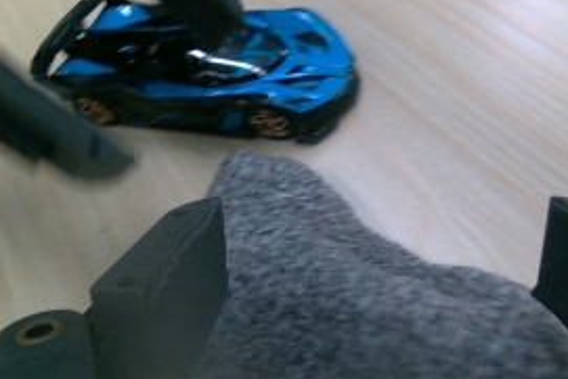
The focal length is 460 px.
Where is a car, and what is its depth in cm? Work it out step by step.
Pixel: (122, 61)
Opposite edges: (39, 51), (356, 81)
Span in pixels = sqrt((356 - 39)^2 + (81 - 51)^2) = 318 px
Actual span ≈ 15.3 cm
Depth = focal length * actual span / span in pixels = 460 * 15.3 / 318 = 22.1 cm
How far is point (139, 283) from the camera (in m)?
0.063
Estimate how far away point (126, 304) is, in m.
0.061
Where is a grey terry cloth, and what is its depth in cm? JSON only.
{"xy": [378, 348], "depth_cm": 11.5}
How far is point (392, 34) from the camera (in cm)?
24.4
